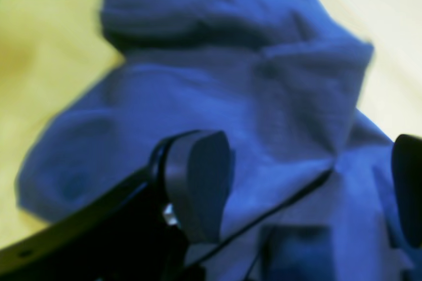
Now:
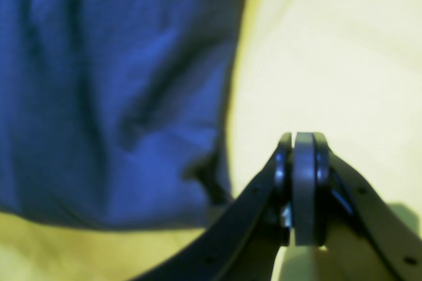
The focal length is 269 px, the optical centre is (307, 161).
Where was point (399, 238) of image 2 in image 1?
on the gripper
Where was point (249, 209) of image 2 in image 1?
on the gripper
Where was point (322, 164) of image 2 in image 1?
moved
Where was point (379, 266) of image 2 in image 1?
on the gripper
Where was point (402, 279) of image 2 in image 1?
on the gripper
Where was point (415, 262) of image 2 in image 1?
on the gripper
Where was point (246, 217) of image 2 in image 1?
on the gripper
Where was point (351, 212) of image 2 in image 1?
on the gripper
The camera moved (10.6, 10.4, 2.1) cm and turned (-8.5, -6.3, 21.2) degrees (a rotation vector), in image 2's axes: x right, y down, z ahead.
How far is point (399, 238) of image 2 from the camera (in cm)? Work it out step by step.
Match in image 1: it moves with the camera, so can't triangulate
Depth ≈ 6.5 cm
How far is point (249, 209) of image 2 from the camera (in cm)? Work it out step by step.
Match in image 1: it moves with the camera, so can't triangulate
Depth ≈ 7.5 cm
